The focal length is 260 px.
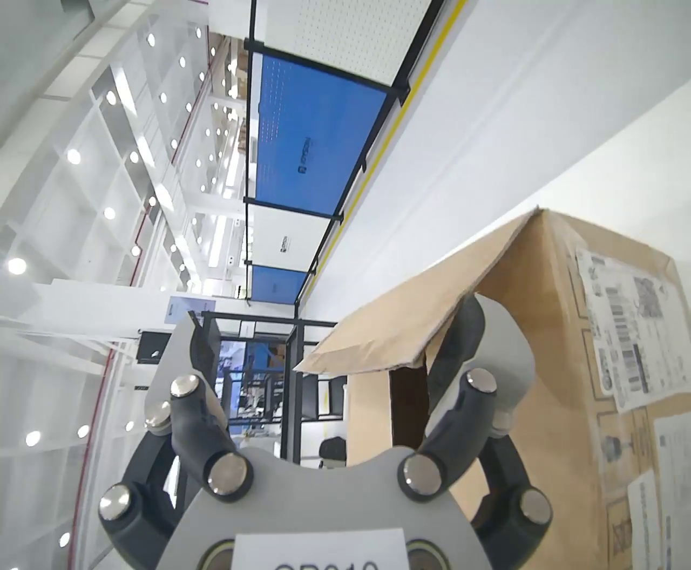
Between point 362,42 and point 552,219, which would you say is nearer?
point 552,219

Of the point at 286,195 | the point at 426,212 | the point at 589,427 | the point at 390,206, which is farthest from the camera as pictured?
the point at 286,195

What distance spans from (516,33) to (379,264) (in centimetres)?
150.7

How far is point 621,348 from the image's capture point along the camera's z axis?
0.389 ft

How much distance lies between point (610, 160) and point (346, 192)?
271.9 cm

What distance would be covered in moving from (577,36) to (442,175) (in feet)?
2.470

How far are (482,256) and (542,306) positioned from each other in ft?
0.136

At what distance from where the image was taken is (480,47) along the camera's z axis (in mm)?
1218

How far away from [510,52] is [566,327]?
1.540m

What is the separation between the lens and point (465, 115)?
4.240ft

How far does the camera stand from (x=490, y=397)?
0.069 metres

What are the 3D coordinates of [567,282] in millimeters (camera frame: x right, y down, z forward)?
(107, -1, 117)

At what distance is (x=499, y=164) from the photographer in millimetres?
1073

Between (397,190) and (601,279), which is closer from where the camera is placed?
(601,279)

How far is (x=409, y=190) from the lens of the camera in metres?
1.769

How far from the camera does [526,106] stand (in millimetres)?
961

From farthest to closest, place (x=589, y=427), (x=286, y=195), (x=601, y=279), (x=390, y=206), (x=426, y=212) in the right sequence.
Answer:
(x=286, y=195), (x=390, y=206), (x=426, y=212), (x=601, y=279), (x=589, y=427)

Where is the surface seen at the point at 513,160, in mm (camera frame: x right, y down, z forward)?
(706, -498, 1004)

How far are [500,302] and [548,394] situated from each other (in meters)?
0.050

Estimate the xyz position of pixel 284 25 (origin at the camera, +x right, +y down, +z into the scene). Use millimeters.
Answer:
(-334, -1639, 1542)

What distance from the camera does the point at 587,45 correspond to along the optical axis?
2.402ft

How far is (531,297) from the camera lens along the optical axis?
128mm
